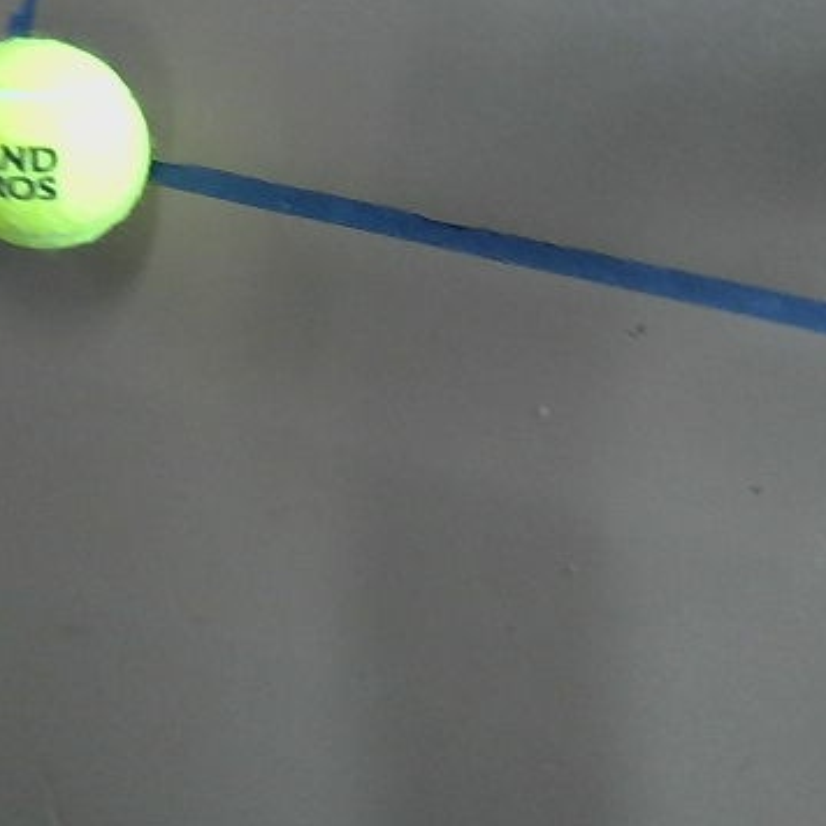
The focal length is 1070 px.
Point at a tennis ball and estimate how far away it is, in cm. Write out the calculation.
Pixel: (38, 138)
Edge pixels: (39, 38), (39, 247)
Span in pixels = 247 - 38 = 209 px
Real span ~ 6.7 cm
Depth = focal length * real span / span in pixels = 1070 * 6.7 / 209 = 34.3 cm
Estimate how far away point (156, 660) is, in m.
0.394
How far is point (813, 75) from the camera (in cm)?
35.2
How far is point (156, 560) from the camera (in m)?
0.393
